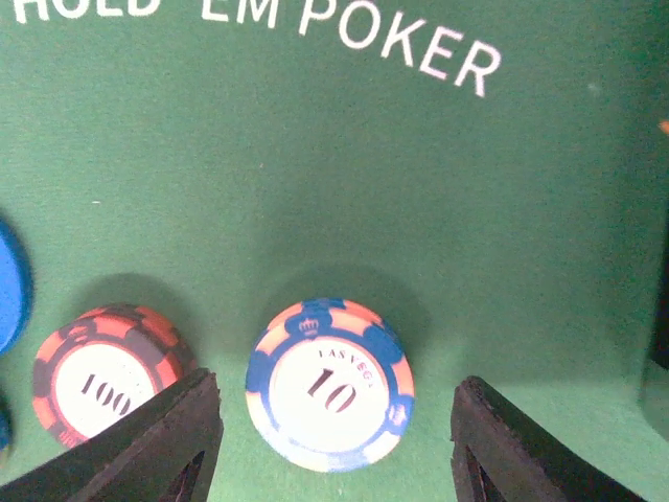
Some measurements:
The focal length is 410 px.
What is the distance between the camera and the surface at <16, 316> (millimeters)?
108 mm
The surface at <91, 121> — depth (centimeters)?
10.2 cm
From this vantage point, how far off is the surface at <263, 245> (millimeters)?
102 mm
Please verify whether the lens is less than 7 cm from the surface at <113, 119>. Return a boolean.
false
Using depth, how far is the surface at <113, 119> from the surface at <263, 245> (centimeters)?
4.9 cm
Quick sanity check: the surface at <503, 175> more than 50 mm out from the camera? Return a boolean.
true
